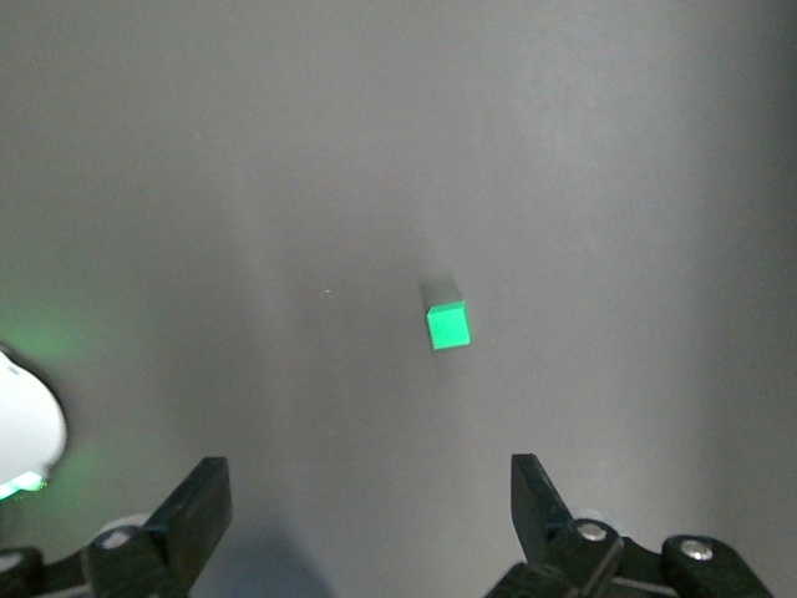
Question: What direction, left or right, puts the gripper in line with the green cube @ (x=450, y=330)?
Answer: right

Question: Report the distance the green cube @ (x=450, y=330) lies ahead of the fingertips along the gripper's heading. Give it in centimetres. Just the number.
Answer: 29.7

Question: From the hand camera, give the green cube @ (x=450, y=330)'s vertical offset from the gripper centerline. Give it in centimetres.
Answer: 1.1 up

